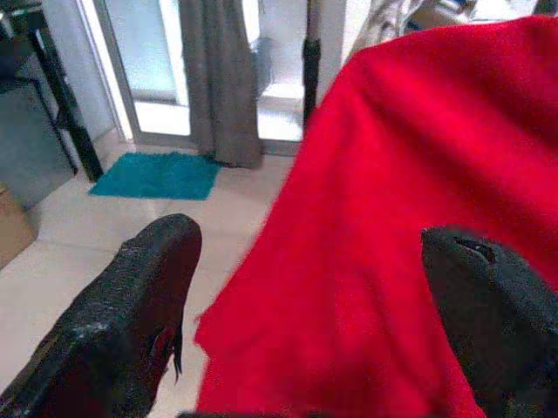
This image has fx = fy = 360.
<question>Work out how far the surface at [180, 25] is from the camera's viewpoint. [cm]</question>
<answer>It's 110.3 centimeters away.</answer>
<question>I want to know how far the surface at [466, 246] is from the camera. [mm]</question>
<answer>Close to 82 millimeters.</answer>
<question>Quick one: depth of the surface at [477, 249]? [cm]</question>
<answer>The depth is 8.0 centimeters.</answer>
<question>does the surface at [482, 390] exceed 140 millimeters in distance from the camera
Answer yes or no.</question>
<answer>No</answer>
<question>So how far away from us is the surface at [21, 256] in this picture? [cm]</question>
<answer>108.6 centimeters or so.</answer>
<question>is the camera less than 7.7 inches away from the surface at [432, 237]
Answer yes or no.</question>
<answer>Yes</answer>
